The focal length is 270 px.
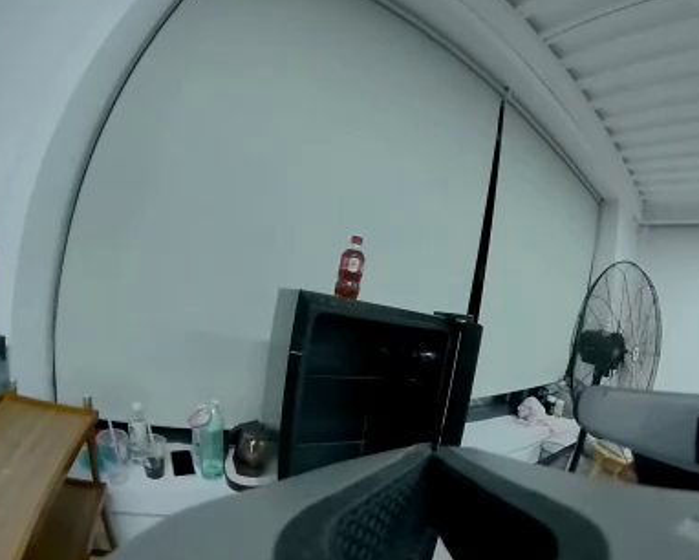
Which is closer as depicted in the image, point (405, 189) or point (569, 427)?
point (405, 189)

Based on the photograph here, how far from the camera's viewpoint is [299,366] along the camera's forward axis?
487 mm

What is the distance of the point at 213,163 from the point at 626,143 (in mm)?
3259

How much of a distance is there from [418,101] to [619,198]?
2.586 m

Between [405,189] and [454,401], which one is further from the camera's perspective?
[405,189]

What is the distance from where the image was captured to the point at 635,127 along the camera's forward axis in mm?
1466

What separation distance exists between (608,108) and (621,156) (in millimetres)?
700

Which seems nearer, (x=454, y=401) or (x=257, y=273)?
(x=454, y=401)

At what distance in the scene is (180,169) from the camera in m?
0.914

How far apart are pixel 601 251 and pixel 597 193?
654mm

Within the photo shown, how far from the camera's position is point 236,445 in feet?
2.901

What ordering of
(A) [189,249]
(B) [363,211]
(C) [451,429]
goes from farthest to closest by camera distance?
(B) [363,211], (A) [189,249], (C) [451,429]

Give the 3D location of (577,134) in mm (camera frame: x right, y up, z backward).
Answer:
(1718, 1246, -1608)

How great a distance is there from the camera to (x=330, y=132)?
110.7cm

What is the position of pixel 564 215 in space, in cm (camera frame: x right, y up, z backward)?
(173.0, 59.6, -182.2)

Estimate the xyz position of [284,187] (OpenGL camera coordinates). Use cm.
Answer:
(-24.9, 34.5, -104.8)

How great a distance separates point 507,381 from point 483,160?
1426 millimetres

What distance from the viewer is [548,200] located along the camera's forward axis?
1.706 m

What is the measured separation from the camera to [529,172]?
160.8 centimetres

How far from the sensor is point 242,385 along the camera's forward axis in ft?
3.201

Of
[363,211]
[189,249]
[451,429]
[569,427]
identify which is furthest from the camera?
[569,427]

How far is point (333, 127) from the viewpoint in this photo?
1112mm

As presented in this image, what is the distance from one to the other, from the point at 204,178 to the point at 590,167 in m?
2.924
